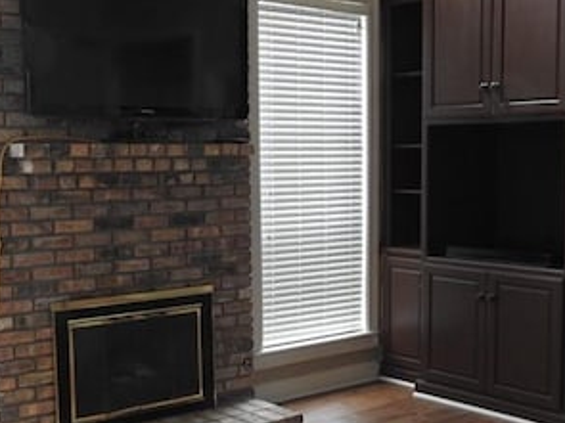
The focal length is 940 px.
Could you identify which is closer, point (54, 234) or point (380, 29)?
point (54, 234)

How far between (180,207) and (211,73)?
71 centimetres

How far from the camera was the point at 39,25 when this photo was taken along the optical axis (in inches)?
171

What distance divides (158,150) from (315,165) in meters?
1.22

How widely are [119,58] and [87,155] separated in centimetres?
49

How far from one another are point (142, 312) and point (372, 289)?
1785 millimetres

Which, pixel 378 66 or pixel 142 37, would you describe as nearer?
pixel 142 37

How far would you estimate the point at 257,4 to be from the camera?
538 cm

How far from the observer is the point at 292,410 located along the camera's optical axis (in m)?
5.29

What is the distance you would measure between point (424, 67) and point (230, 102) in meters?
1.18

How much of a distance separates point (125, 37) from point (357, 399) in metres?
2.50

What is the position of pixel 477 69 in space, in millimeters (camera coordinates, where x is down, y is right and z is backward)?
(-760, 1052, -5116)

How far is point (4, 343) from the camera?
4358 mm

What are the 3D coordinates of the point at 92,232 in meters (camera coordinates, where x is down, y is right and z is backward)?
(0.10, -0.92, -4.61)

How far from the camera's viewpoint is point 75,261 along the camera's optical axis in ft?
14.9

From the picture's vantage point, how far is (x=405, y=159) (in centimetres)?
605

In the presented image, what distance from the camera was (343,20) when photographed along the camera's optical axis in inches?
229

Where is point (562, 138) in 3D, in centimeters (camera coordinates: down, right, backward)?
(-41, 160, -540)

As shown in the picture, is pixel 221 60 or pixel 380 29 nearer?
pixel 221 60

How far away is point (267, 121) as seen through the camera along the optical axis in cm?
548

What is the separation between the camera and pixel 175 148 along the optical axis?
4.88 metres
